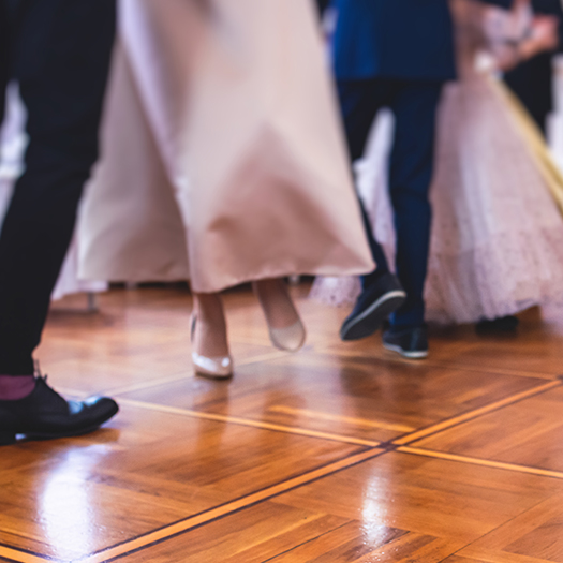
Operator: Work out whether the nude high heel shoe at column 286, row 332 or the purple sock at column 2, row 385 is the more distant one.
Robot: the nude high heel shoe
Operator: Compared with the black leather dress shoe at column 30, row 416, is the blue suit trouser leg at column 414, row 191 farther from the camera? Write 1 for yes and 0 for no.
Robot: 1
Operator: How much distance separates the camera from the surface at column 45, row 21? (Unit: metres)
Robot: 2.65 m
